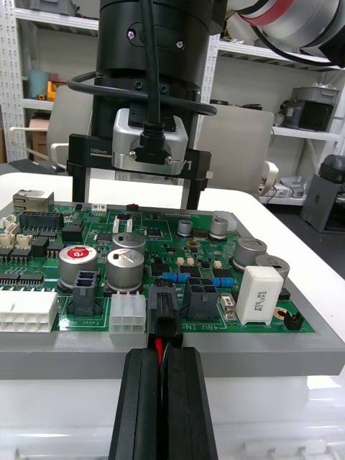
Does the white block located at 259,292 fit in 0.03 m of space side to side? Reply YES or NO. -> YES
What depth would a depth sensor at the camera report for the white connector located at 14,310? Roughly is fine. -> 0.10 m
